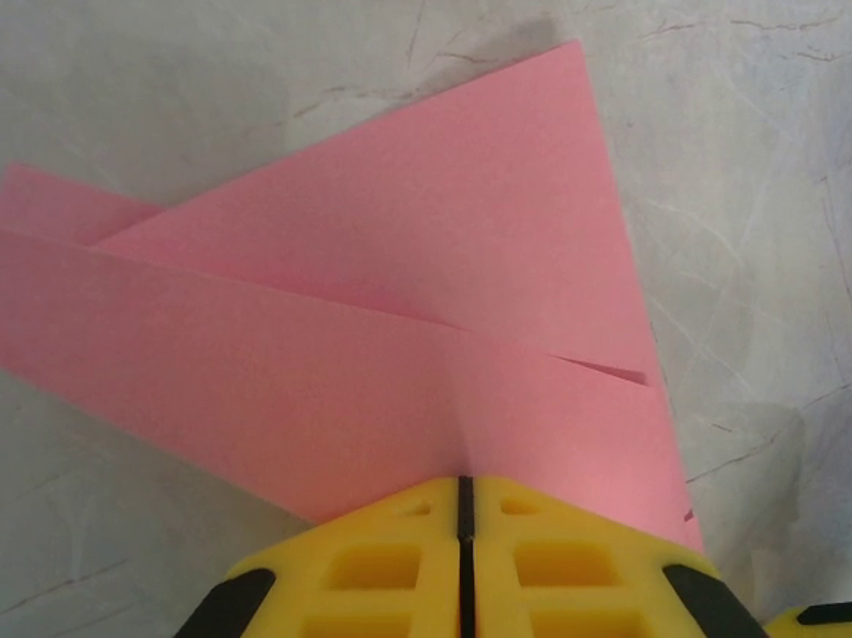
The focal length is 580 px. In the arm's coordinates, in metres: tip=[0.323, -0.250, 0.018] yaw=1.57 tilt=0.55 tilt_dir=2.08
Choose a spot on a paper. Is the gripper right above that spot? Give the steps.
Paper: at (439, 272)
Spot straight below the gripper: (462, 503)
Offset right in the image ≈ -0.004 m
Offset up in the image ≈ 0.039 m
Image right, in the arm's axes = (cos(yaw), sin(yaw)) = (cos(1.57), sin(1.57)) = (0.001, 1.000)
Image up, in the arm's axes = (-sin(yaw), cos(yaw)) = (-1.000, 0.001)
Move = offset right · image right + offset up · image up = -0.004 · (0.001, 1.000) + 0.039 · (-1.000, 0.001) = (-0.039, -0.004) m
New position = tip + move = (0.323, -0.250) + (-0.039, -0.004) = (0.284, -0.254) m
Length of the move = √((-0.039)² + (-0.004)²) = 0.039 m
Lined up (within 0.02 m)? 0.039 ≥ 0.02, so no
